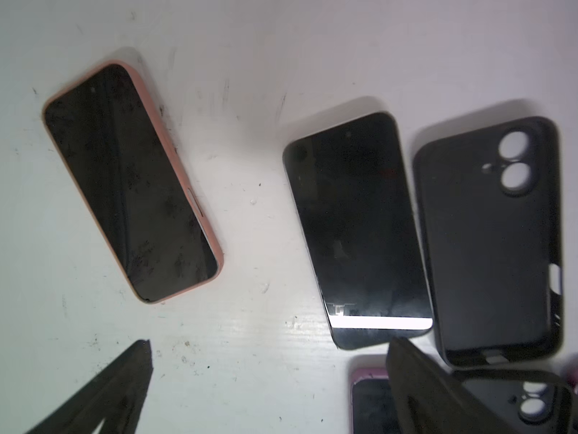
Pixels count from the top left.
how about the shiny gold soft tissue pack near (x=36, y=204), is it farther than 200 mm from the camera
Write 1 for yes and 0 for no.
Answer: Shiny gold soft tissue pack not found
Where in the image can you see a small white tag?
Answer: Not in view
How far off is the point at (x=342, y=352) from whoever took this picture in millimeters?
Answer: Approx. 192 mm
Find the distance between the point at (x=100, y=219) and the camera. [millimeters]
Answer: Approx. 166 mm
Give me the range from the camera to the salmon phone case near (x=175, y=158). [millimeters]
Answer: Approx. 159 mm
